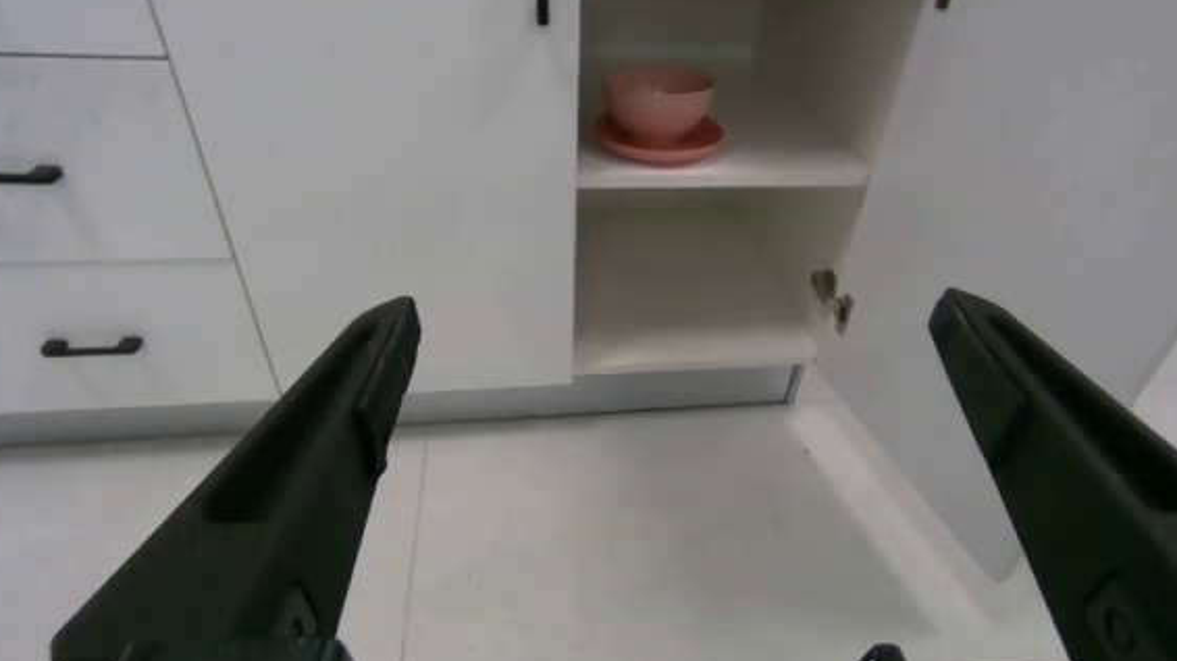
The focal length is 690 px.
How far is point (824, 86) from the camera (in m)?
0.975
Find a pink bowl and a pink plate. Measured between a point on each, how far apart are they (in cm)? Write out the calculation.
Pink bowl: pixel (660, 96), depth: about 82.6 cm
Pink plate: pixel (697, 144), depth: about 87.1 cm
Offset in the image plane: about 6.6 cm
Depth offset = 87.1 - 82.6 = 4.5 cm
Distance = sqrt(offset in the image plane^2 + depth offset^2) = sqrt(6.6^2 + 4.5^2) = 8.0 cm
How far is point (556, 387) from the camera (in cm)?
103.3
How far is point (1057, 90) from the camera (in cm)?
61.2
